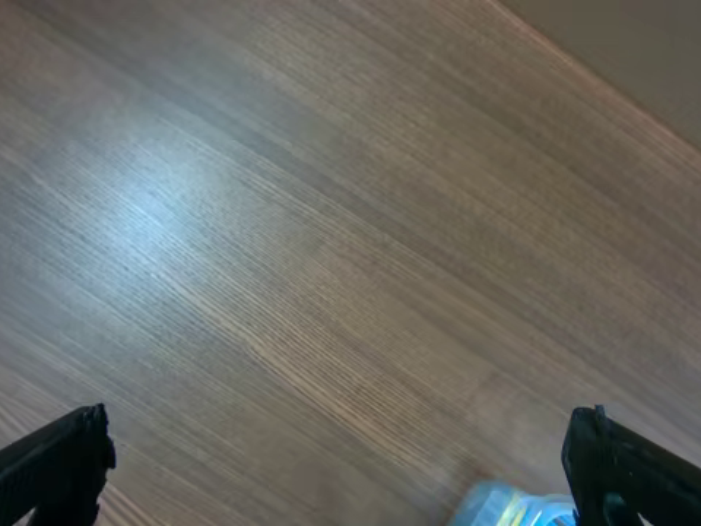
Depth-wise, which is further back, pixel (123,288) or pixel (573,46)? Tell me briefly.
=> The more distant is pixel (573,46).
Give me the depth of pixel (650,47). I need it in inches. Tell me briefly.
=> The camera is 18.3 inches from pixel (650,47).
From where this photo was taken, how far away is pixel (466,295)? I need it in inches. Tell me briefly.
=> Somewhere near 15.0 inches.
From this vantage point, how far off is pixel (336,171)? I need it in inches. Tell me briefly.
=> Approximately 15.2 inches.
From the camera, how far is pixel (313,430)? I need it in inches. Tell me briefly.
=> Roughly 13.4 inches.
Under 9 inches from the camera, pixel (516,300)? Answer yes or no.
=> No.
